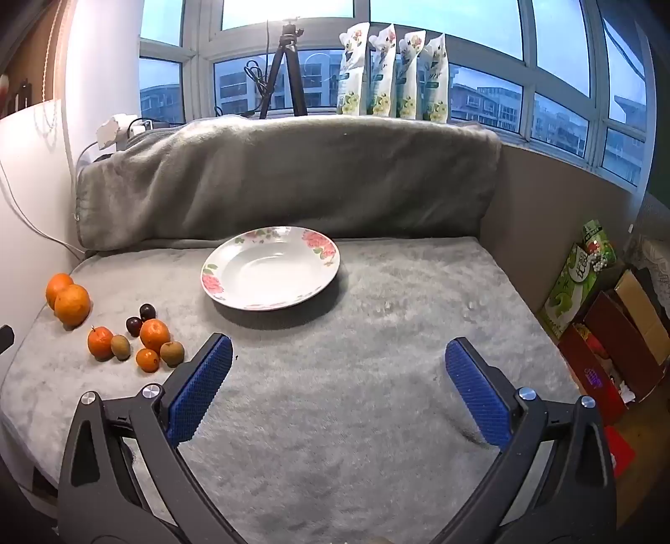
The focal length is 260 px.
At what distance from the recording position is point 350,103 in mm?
462

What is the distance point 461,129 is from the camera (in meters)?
0.339

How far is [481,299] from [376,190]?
22.3 centimetres

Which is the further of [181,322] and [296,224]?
[296,224]

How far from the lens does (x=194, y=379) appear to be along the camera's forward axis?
0.239ft

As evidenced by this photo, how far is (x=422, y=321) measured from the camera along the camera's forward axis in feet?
0.886

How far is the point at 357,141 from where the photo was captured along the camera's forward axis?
13.48 inches

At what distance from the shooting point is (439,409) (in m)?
0.180

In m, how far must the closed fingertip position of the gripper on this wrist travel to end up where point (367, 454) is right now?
0.110

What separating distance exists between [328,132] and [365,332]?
0.271 m

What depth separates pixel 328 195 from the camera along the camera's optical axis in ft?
1.275

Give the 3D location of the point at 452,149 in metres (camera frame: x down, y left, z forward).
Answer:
(-0.180, -0.180, 0.345)

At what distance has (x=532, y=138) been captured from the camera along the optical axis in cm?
98.6

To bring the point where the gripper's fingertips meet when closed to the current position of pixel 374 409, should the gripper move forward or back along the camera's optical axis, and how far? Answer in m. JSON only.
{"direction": "forward", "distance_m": 0.057}

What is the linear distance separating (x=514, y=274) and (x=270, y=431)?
58.1 centimetres

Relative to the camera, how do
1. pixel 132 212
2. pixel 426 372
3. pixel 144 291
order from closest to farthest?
1. pixel 426 372
2. pixel 144 291
3. pixel 132 212

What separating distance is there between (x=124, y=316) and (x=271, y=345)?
0.228 metres

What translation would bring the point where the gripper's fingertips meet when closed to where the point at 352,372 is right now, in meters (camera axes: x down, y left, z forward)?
(0.061, -0.013, 0.090)

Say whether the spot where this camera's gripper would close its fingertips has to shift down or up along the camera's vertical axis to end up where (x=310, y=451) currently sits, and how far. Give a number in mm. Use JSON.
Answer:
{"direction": "down", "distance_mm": 104}

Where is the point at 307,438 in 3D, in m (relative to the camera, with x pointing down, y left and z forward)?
(0.134, 0.022, 0.165)

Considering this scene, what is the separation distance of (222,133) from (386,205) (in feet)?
0.920

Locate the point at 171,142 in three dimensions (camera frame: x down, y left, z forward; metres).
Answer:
(-0.197, 0.269, 0.321)

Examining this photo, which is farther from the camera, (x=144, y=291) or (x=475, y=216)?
(x=475, y=216)

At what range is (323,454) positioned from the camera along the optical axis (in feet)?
0.505

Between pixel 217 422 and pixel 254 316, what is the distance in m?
0.133

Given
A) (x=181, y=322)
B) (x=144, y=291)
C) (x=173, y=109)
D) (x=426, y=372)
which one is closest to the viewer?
(x=426, y=372)
